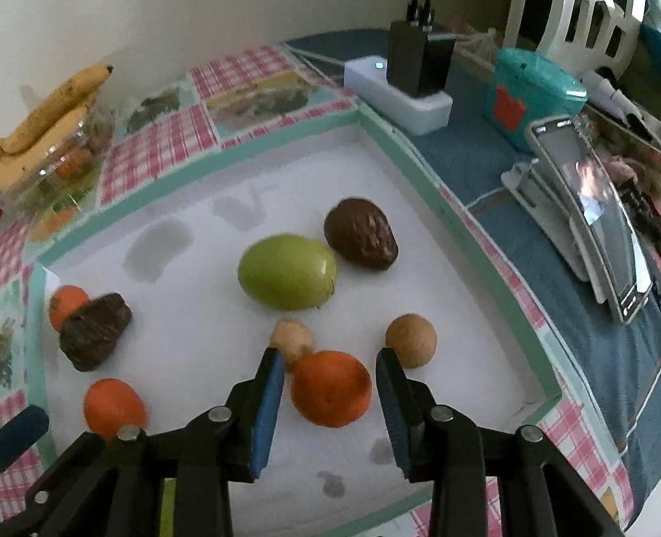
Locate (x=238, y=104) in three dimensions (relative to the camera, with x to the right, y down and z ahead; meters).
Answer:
(-0.094, -0.169, 0.273)

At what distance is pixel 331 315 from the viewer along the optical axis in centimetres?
16.4

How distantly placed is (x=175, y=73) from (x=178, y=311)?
1.243ft

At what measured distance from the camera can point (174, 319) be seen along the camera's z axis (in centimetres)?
16.5

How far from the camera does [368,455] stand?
0.13m

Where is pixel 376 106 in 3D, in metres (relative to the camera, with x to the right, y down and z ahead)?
(0.044, -0.153, 0.259)

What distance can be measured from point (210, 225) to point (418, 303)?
142mm

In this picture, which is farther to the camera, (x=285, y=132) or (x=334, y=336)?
(x=285, y=132)

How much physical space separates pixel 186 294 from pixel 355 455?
13.2 centimetres

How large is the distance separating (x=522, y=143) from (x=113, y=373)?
14.55 inches

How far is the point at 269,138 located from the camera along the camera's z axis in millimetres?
203

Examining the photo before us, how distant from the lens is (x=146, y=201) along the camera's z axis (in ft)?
0.64

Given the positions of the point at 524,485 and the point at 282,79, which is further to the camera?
the point at 282,79

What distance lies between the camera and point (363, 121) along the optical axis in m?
0.21

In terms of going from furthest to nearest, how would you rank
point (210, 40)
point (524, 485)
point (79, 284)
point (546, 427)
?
1. point (210, 40)
2. point (79, 284)
3. point (546, 427)
4. point (524, 485)

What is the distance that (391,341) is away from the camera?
0.466ft

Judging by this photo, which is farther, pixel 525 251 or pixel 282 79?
pixel 282 79

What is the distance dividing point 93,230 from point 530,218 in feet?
1.09

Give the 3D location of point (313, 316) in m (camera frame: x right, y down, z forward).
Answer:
(-0.009, 0.026, 0.164)

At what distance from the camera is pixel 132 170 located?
23.1cm

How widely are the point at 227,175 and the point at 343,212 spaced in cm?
10.2

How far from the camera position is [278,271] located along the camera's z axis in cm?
14.1

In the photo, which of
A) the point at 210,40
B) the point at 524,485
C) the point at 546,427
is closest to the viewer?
the point at 524,485
